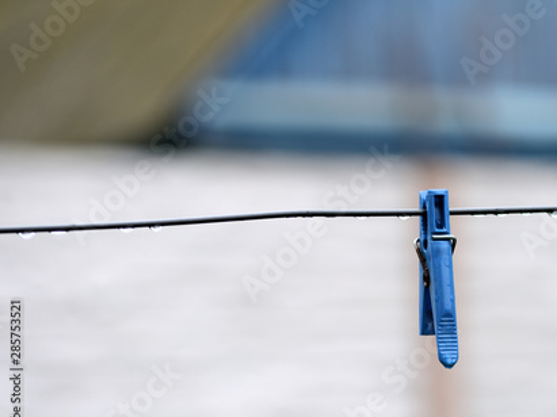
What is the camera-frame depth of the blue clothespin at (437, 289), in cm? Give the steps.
Edges: (437, 189), (440, 363)
True span across the line of sight ≈ 7.6 cm
Apparent span = √((440 - 437)² + (363 - 189)²) = 174 px
Focal length ≈ 2220 px
Depth = focal length × true span / apparent span = 2220 × 7.6 / 174 = 97.0 cm
